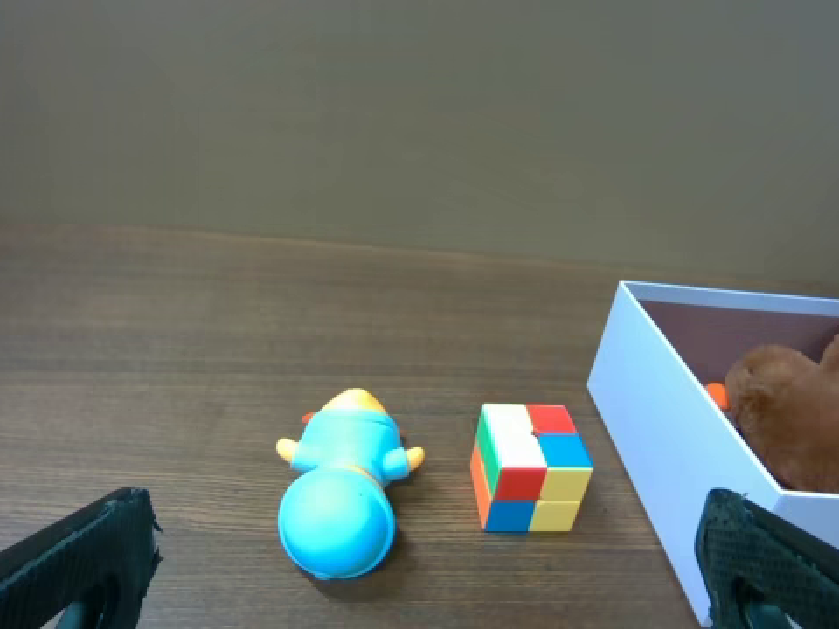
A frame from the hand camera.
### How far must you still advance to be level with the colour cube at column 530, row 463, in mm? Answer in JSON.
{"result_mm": 150}

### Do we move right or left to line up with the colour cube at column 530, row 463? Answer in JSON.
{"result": "right"}

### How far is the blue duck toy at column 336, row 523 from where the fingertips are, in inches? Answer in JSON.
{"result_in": 6.6}

